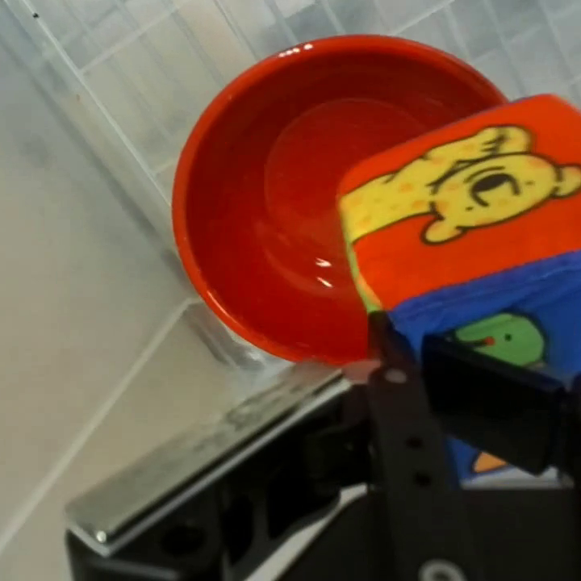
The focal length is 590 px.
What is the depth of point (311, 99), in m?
0.274
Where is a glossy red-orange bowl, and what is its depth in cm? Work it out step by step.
Position in the image: (347, 94)
Edge pixels: (232, 328), (392, 37)
Span in pixels = √((392 − 232)² + (328 − 37)²) = 332 px
Actual span ≈ 15.0 cm
Distance from the camera = focal length × actual span / span in pixels = 590 × 15.0 / 332 = 26.7 cm
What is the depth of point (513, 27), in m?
0.260
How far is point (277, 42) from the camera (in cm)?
27.5
